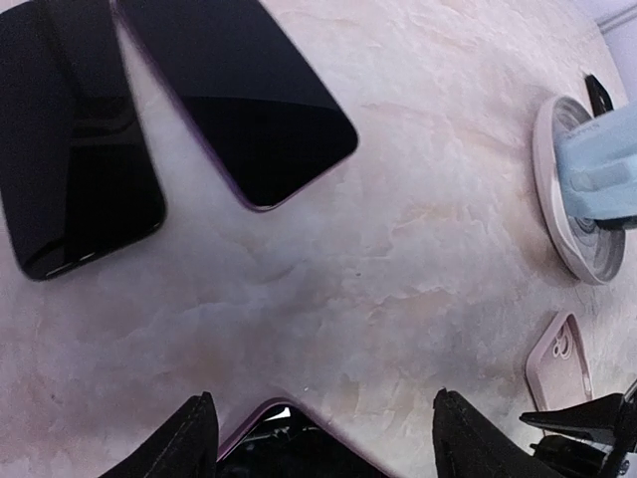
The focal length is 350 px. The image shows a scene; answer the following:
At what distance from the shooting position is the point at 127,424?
0.392ft

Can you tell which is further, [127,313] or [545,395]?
[545,395]

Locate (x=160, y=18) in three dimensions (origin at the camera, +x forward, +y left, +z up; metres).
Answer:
(0.139, 0.079, 0.110)

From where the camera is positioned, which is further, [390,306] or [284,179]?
[390,306]

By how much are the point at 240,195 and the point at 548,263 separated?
0.246 metres

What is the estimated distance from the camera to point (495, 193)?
0.225 meters

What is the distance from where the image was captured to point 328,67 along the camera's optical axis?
18.3cm

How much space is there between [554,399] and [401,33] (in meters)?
0.316

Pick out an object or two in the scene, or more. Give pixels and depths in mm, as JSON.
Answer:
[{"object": "pink phone case", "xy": [562, 358], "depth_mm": 237}, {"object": "black phone", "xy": [74, 149], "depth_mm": 119}]

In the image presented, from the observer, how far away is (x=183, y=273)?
14.0cm

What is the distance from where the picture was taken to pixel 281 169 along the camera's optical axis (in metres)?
0.156

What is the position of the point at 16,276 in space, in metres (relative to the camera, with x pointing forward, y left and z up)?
(0.109, 0.128, -0.015)

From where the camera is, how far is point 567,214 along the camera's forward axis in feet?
0.772

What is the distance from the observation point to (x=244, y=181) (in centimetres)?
14.9

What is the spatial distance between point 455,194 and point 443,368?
106 millimetres

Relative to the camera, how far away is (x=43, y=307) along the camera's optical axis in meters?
0.112

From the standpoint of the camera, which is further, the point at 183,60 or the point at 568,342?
the point at 568,342

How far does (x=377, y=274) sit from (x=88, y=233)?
0.136m
